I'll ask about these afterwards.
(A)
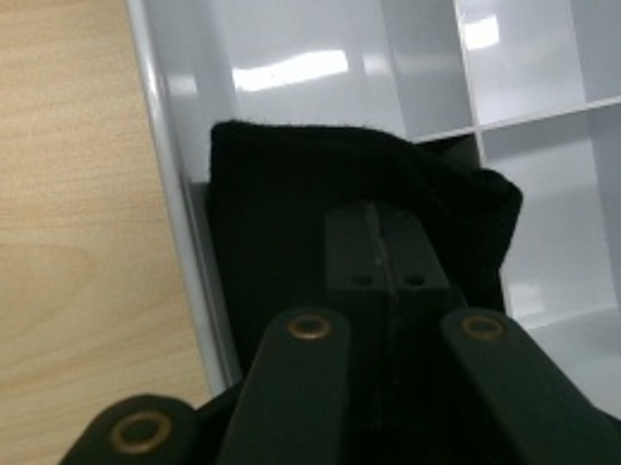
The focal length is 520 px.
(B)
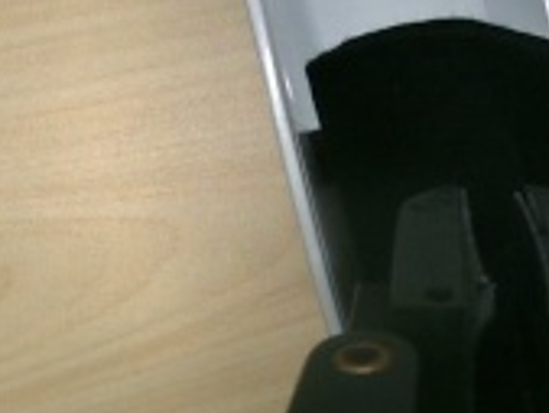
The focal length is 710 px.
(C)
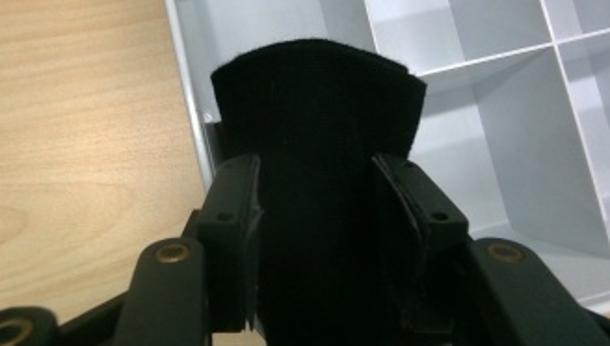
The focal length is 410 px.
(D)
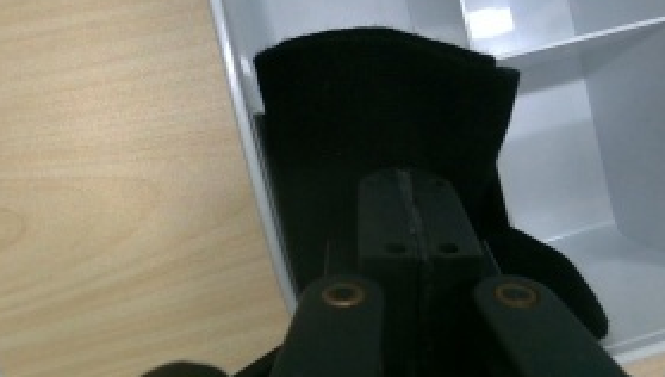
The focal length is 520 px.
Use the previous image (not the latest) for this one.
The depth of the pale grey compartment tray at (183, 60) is 10.5 centimetres.
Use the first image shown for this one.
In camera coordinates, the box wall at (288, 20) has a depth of 15.8 centimetres.
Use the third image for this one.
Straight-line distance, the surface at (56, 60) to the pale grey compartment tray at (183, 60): 10.9 centimetres.
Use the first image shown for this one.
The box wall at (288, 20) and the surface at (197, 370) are 11.5 centimetres apart.
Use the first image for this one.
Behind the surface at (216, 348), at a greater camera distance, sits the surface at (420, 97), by 6.4 centimetres.
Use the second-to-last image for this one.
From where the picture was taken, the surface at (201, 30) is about 15.8 centimetres away.
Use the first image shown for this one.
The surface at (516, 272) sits 17.2 centimetres from the camera.
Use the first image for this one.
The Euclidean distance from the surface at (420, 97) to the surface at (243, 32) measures 5.8 centimetres.
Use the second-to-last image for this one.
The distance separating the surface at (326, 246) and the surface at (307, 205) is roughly 1.1 centimetres.
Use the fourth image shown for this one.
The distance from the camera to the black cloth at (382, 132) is 11.4 centimetres.
